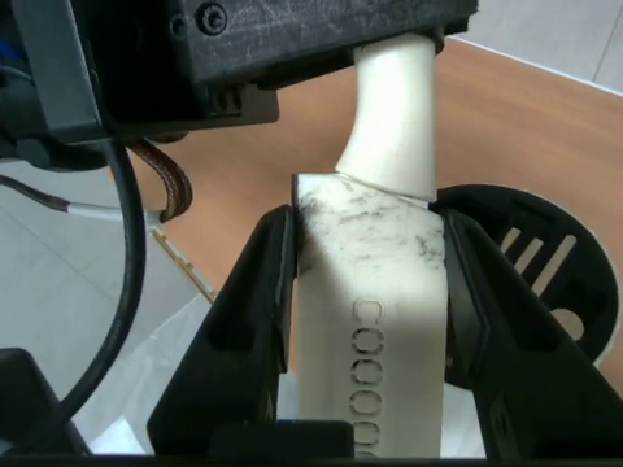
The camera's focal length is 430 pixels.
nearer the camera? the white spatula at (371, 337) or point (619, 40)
white spatula at (371, 337)
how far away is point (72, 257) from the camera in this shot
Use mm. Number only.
1084
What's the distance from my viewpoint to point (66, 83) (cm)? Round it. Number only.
11
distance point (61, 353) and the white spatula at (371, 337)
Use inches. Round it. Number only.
52
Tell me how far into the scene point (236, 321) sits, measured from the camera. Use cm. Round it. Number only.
9
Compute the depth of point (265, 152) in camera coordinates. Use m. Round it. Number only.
0.66
